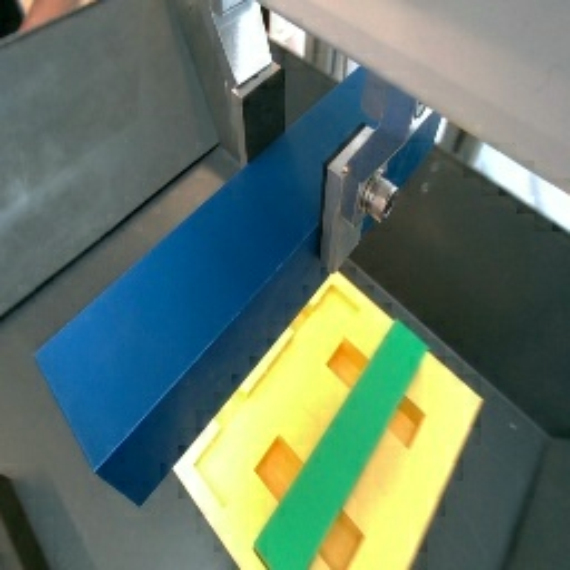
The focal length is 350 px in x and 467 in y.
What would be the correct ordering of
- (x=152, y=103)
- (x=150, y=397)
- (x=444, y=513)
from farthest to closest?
(x=152, y=103)
(x=444, y=513)
(x=150, y=397)

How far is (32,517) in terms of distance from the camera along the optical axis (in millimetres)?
326

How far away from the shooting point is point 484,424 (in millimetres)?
372

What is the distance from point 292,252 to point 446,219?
0.912 ft

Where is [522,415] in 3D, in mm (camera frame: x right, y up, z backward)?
(267, -107, -377)

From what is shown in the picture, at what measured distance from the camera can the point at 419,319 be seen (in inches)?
16.84

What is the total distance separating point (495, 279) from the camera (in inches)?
13.40

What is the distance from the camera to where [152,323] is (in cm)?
11.9

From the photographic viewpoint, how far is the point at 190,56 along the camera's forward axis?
544mm

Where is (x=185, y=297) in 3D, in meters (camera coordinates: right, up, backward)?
(-0.033, -0.003, -0.124)

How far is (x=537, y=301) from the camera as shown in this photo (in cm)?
31.9

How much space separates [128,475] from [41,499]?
0.307 m

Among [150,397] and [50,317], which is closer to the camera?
[150,397]

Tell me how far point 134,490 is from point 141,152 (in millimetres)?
461

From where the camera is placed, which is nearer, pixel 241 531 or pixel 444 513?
pixel 241 531

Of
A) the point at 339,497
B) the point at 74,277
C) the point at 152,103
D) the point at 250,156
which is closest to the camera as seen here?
the point at 250,156

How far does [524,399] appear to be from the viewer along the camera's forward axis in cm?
37.0

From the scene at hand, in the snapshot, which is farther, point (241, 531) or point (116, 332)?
point (241, 531)

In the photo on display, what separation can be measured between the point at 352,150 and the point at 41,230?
18.07 inches

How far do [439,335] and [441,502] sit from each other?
14.3cm

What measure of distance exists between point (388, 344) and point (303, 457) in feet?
0.361

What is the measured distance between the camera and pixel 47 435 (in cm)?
35.9

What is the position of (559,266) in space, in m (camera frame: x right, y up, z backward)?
(0.241, 0.012, -0.295)
